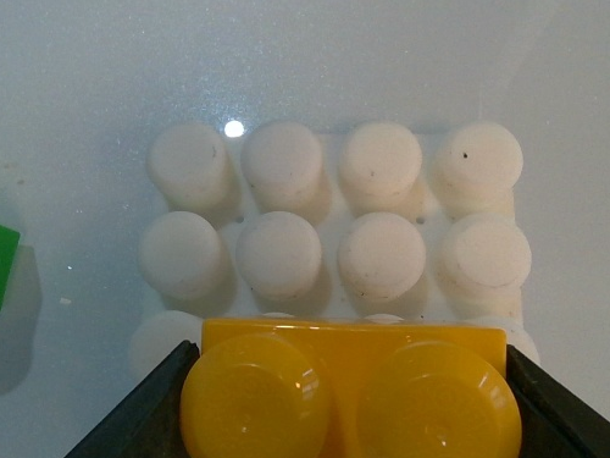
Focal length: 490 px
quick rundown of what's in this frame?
A yellow-orange toy brick is held between dark gripper fingers above a white studded brick on a pale grey surface, with a bit of something green at the left edge.
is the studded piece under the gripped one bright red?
No, the studded piece underneath is white.
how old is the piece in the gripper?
The photo can't tell me how old that piece is.
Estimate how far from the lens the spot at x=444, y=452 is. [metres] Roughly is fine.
0.07
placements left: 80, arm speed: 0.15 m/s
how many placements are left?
There are 80 placements left.
